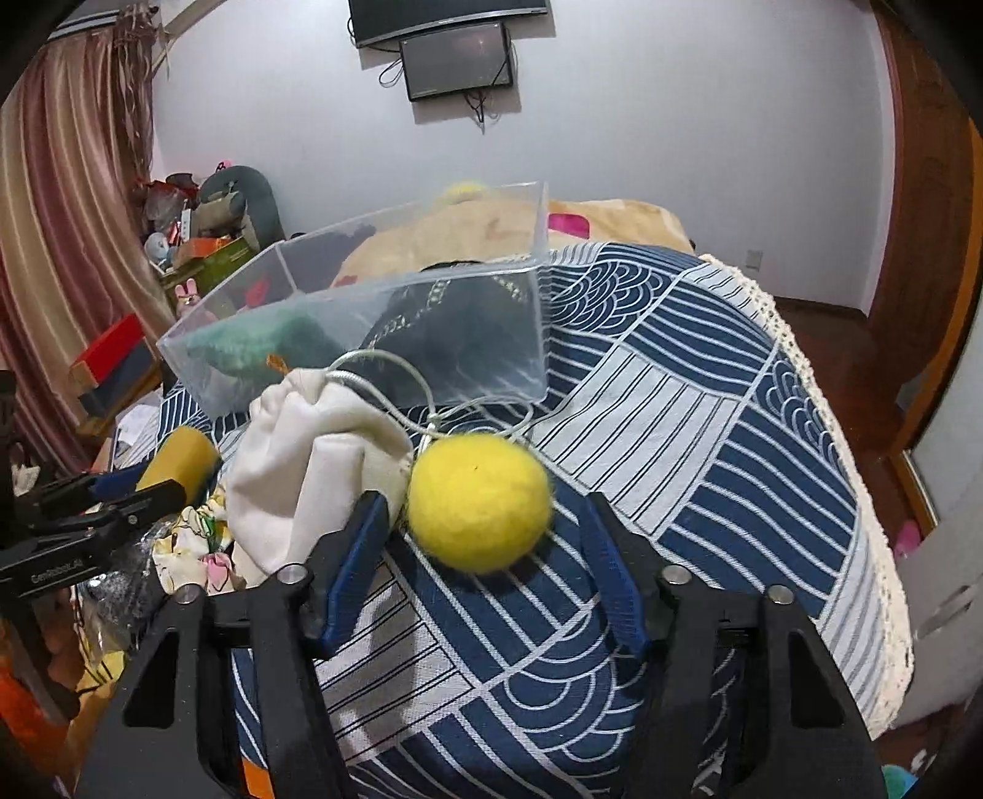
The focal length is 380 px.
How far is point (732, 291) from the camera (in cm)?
20.2
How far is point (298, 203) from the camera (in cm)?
143.5
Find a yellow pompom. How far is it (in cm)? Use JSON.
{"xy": [479, 503], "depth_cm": 10.5}
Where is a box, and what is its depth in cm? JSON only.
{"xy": [373, 281], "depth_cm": 14.5}
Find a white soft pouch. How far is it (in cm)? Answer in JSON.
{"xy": [315, 445], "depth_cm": 11.1}
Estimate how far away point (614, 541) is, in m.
0.089
